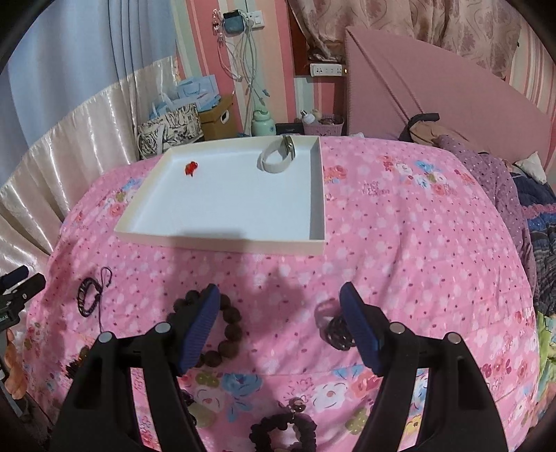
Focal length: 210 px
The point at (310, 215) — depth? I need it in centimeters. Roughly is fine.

30 cm.

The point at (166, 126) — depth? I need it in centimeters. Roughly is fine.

62 cm.

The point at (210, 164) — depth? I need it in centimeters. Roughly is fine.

41 cm.

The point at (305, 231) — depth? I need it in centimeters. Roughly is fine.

29 cm.

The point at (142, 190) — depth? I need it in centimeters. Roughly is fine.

35 cm.

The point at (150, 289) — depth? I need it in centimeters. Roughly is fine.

25 cm.

